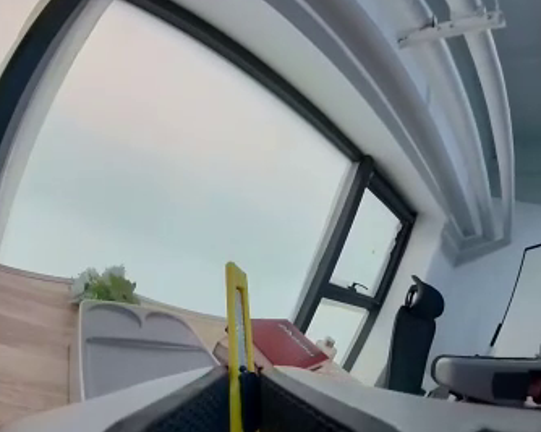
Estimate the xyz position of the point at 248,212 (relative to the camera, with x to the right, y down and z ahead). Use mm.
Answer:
(-102, -16, 1150)

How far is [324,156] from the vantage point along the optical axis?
54.71 inches

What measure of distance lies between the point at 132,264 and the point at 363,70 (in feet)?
4.252

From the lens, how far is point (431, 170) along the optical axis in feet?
5.148

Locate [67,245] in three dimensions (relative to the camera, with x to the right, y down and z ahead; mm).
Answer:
(-742, 87, 713)

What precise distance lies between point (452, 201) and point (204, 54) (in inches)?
84.98

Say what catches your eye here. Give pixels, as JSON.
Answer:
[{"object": "slim yellow utility knife", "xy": [232, 356]}]

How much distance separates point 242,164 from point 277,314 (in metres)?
0.869

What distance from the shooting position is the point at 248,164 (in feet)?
3.661

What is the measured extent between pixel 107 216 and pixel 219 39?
33.15 inches

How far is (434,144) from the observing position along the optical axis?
1.430 metres

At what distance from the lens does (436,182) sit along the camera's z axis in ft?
5.415

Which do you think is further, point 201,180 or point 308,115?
point 308,115

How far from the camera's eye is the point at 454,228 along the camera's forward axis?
2141mm

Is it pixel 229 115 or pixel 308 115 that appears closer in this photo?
pixel 229 115

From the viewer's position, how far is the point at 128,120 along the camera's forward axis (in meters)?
0.801

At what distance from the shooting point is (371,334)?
1.909 m

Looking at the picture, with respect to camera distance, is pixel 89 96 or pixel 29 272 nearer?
pixel 29 272
